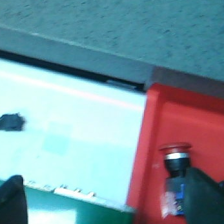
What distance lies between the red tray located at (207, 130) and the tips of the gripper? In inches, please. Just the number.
12.2
